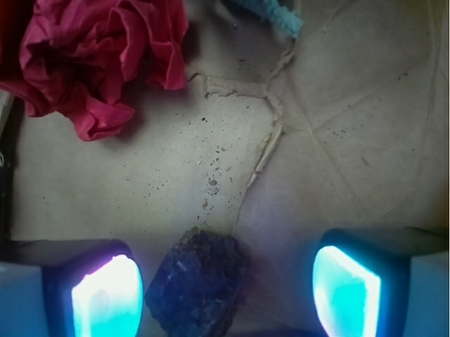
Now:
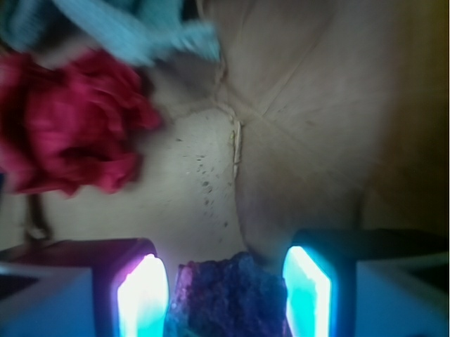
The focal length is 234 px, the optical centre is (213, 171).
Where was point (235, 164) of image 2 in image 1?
[255, 172]
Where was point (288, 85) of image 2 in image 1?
[356, 107]
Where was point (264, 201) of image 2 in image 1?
[274, 230]
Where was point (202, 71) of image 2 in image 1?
[264, 51]
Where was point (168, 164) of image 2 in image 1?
[180, 142]
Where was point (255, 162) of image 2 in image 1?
[282, 180]
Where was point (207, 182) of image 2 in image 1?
[215, 182]
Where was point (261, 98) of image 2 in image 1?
[319, 109]
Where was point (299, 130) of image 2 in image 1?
[347, 163]
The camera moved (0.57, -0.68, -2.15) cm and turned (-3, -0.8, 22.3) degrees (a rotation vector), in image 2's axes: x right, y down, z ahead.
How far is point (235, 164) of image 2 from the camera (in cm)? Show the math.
Same point in image 1: (255, 172)
Lens distortion: small
With the camera's turn undone = (255, 172) rotated by (3, 0.8, -22.3) degrees = (253, 143)
Shift in y = 143 - 164 = -21 px
Pixels from centre = 143 - 171 = -28 px
Depth = (focal length × move down - pixels from centre × move ahead) / shift = (234 × (-0.68) - (-28) × (-2.15)) / (-21) = (-159.12 - 60.2) / (-21) = -219.32 / (-21) = 10.4 cm
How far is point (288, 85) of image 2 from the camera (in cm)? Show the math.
Same point in image 1: (356, 107)
Lens distortion: too large to triangulate
Depth by eye ≈ 9.5 cm
